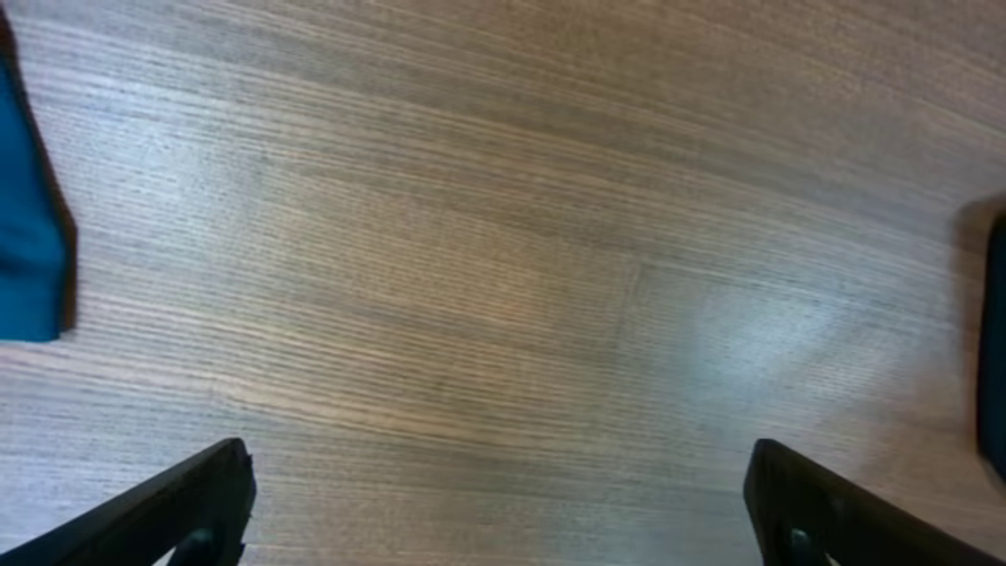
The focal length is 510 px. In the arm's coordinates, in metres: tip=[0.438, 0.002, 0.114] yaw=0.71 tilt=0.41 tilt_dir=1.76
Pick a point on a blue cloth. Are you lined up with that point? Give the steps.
Blue cloth: pixel (33, 244)
Spot straight below the gripper: (438, 333)
Gap right in the picture ≈ -0.140 m
Gap up in the picture ≈ 0.038 m
Picture right, in the arm's axes = (cos(yaw), sin(yaw)) = (cos(0.71), sin(0.71)) = (0.758, 0.652)
Picture up, in the arm's axes = (-sin(yaw), cos(yaw)) = (-0.652, 0.758)
Move = gap right · picture right + gap up · picture up = -0.140 · (0.758, 0.652) + 0.038 · (-0.652, 0.758) = (-0.131, -0.062) m
New position = tip + move = (0.438, 0.002) + (-0.131, -0.062) = (0.307, -0.060) m
Length of the move = √((-0.131)² + (-0.062)²) = 0.145 m
Lined up (within 0.02 m)? 0.145 ≥ 0.02, so no
